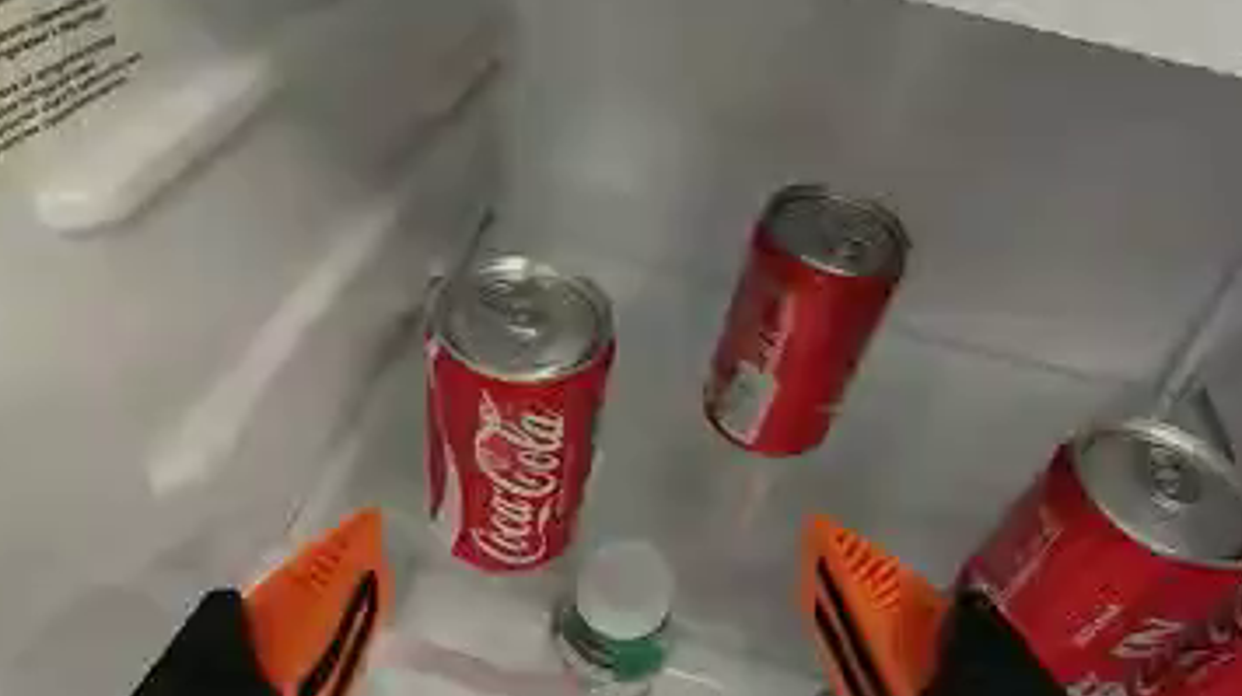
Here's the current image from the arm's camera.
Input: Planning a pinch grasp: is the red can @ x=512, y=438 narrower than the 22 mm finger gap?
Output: No
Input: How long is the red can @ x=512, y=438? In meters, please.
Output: About 0.111 m.
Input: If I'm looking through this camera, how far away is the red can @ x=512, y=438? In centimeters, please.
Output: The camera is 25.0 cm from the red can @ x=512, y=438.
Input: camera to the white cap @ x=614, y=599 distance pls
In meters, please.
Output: The white cap @ x=614, y=599 sits about 0.345 m away.
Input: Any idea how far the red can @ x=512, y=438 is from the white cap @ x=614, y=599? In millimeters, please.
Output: I'd say 123 mm.
